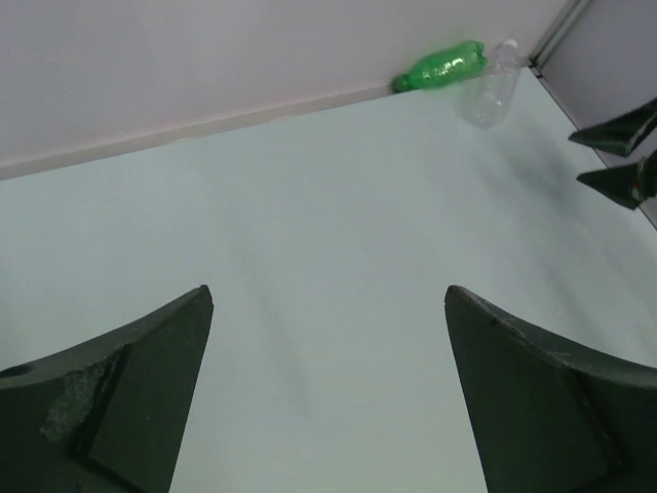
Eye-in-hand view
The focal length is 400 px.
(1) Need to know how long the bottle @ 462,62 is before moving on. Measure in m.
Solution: 0.167 m
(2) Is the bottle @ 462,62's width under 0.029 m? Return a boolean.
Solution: False
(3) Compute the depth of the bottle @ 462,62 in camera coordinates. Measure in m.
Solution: 0.717 m
